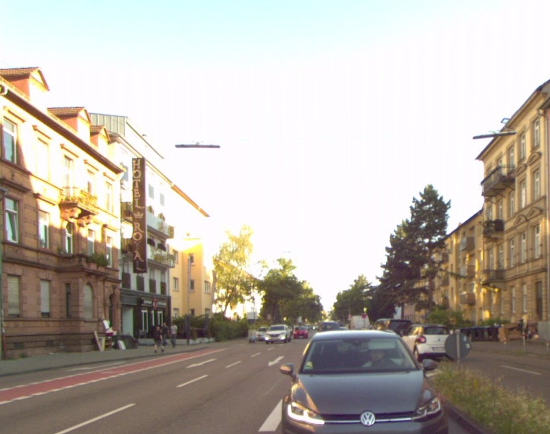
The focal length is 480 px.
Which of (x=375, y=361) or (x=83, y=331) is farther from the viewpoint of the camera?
(x=83, y=331)

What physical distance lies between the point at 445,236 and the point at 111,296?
30748 millimetres

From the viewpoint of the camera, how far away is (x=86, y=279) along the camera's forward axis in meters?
30.2

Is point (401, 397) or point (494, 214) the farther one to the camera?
point (494, 214)

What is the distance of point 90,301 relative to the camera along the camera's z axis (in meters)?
30.7

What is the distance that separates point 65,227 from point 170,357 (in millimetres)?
10000

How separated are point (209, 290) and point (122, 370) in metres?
35.5

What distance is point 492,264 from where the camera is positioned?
41.9 meters

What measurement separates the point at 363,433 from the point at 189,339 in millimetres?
38670

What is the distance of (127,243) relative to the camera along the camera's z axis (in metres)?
37.8

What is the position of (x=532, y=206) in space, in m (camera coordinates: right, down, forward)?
(18.04, -0.79, 32.48)

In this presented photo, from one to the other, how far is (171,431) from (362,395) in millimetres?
4128

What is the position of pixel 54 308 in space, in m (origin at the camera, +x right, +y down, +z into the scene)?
(-12.19, 5.33, 28.46)

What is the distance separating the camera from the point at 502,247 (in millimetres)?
38196

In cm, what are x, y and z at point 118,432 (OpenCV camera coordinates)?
(-263, 361, 790)

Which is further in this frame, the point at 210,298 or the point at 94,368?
the point at 210,298

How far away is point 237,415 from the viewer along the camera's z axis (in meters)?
8.66

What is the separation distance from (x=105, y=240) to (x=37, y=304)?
9.18 metres

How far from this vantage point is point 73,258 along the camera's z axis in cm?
2954

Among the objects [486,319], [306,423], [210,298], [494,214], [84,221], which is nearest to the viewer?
[306,423]

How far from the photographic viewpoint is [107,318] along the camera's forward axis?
112 feet

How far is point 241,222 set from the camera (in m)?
60.2

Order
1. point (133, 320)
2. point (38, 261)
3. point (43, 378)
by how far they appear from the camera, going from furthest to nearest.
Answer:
point (133, 320)
point (38, 261)
point (43, 378)
